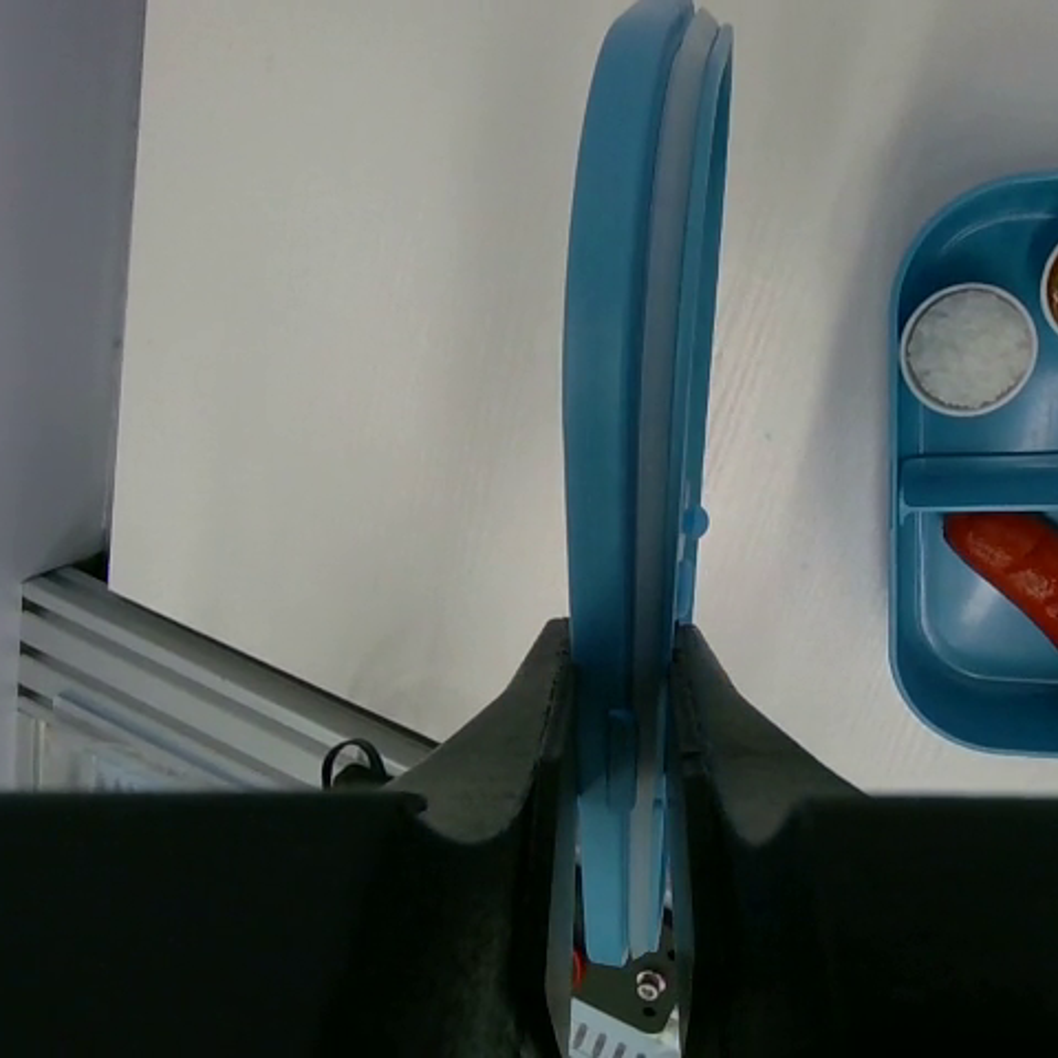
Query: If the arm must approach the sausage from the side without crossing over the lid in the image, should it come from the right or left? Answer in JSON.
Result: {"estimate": "right"}
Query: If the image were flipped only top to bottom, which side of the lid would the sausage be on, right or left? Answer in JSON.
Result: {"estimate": "right"}
